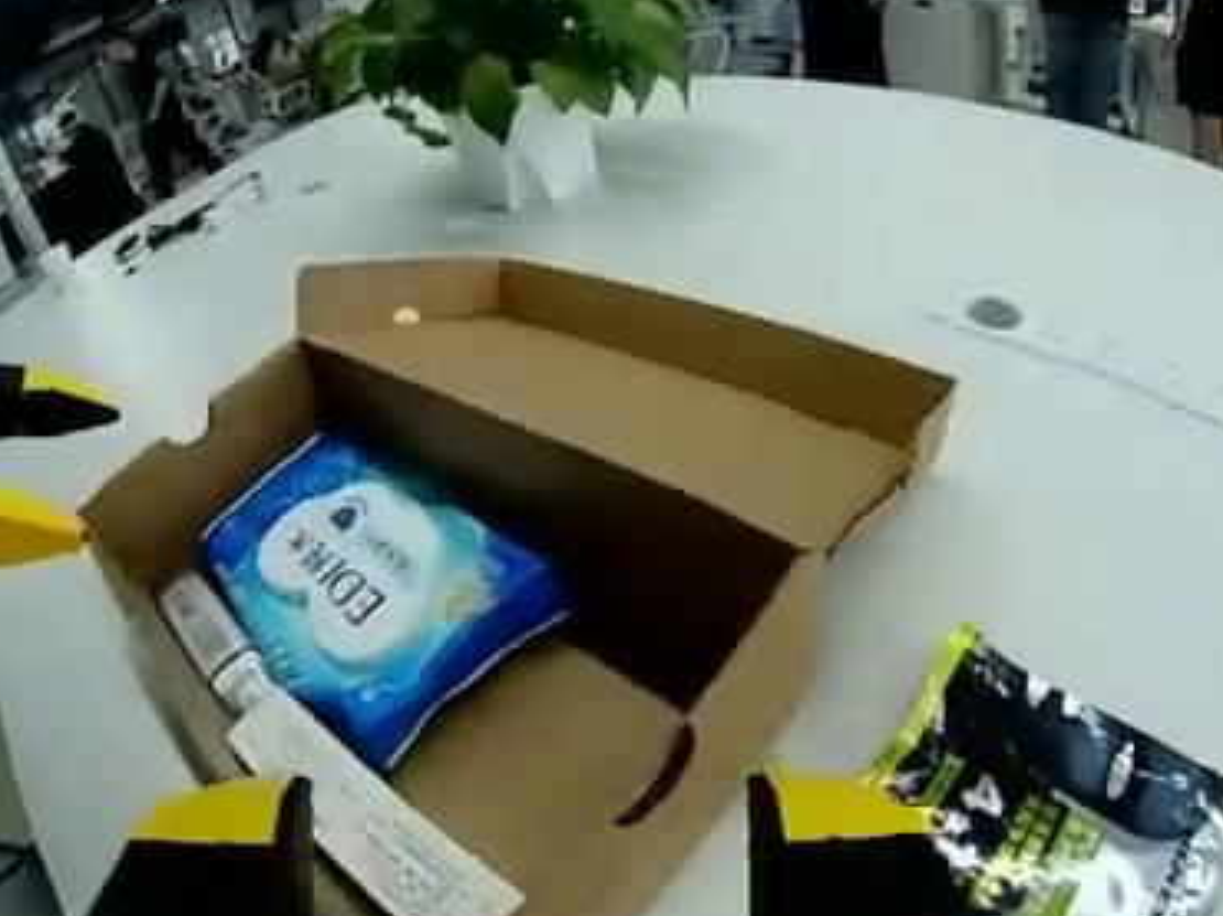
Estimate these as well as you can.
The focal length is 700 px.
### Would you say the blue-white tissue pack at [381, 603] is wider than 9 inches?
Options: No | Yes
No

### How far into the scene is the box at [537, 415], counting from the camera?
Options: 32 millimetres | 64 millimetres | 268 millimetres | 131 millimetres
268 millimetres

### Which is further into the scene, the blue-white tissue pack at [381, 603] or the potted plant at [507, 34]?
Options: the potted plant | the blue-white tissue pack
the potted plant

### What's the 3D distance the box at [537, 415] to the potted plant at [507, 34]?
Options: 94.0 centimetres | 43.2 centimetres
43.2 centimetres

